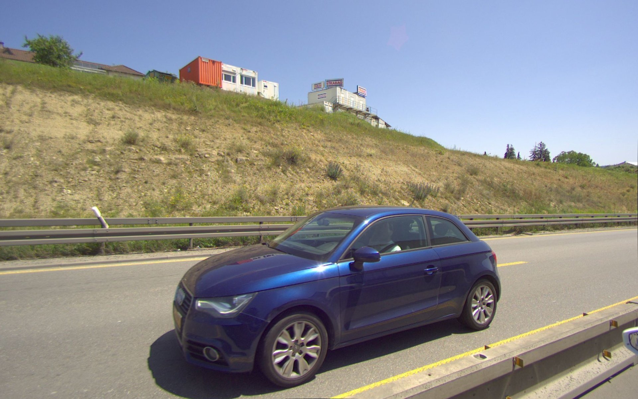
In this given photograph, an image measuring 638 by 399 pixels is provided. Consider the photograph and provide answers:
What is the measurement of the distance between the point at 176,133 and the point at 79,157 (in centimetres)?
453

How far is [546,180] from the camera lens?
33275 millimetres

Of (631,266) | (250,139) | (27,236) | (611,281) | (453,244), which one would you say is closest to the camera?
(453,244)

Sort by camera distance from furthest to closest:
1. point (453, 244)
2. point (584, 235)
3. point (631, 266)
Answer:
point (584, 235) → point (631, 266) → point (453, 244)

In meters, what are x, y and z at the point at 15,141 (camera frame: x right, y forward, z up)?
(-12.05, 12.88, 2.30)

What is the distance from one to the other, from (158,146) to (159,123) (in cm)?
225

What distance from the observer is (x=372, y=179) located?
20.4 m

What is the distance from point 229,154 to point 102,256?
1032 centimetres

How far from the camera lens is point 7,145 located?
40.9 feet

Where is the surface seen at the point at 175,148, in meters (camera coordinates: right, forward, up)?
(-7.18, 16.12, 2.54)

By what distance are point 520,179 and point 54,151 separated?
1338 inches

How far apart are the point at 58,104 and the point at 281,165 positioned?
437 inches

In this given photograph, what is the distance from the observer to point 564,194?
101 ft

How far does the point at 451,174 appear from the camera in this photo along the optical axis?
25.7 m

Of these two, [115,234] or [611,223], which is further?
[611,223]

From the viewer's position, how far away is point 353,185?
61.4 feet

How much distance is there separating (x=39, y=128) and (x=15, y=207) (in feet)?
18.1

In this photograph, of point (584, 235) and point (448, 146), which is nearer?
point (584, 235)

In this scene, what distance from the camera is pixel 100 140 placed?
1472cm

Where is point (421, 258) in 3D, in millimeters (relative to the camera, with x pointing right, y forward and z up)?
(1030, 3370, -556)

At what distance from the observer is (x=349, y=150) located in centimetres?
2285

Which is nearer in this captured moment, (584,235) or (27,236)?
(27,236)

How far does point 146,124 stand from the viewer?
17.2 metres
